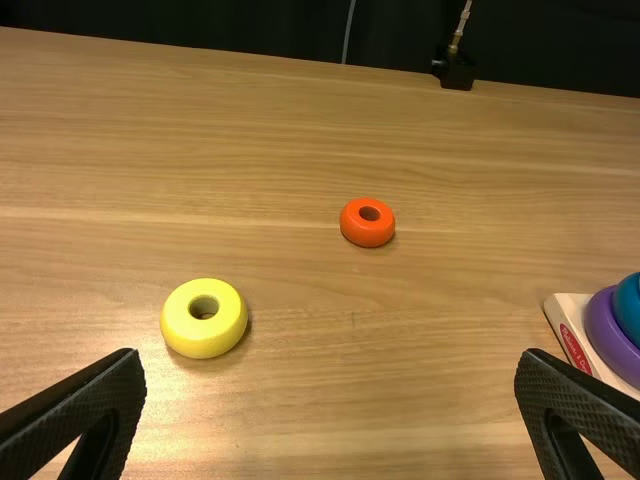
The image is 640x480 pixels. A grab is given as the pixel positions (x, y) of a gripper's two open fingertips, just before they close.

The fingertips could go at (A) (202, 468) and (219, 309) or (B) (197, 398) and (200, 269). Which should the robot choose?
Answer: B

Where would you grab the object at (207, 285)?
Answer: [[141, 336], [263, 315]]

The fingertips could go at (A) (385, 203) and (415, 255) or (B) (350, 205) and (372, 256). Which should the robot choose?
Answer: B

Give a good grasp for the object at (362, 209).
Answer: [[325, 218], [405, 240]]

